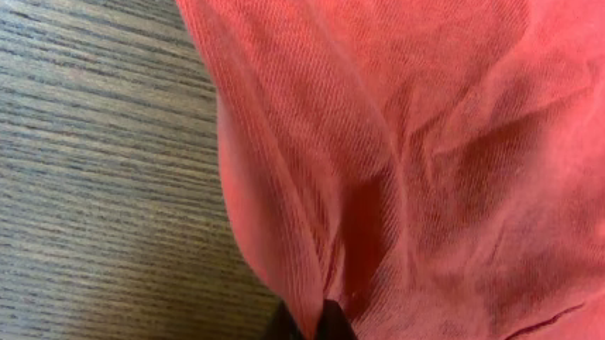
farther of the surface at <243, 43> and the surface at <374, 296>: surface at <374, 296>
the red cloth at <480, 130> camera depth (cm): 12.3
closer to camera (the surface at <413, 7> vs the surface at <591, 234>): surface at <413, 7>
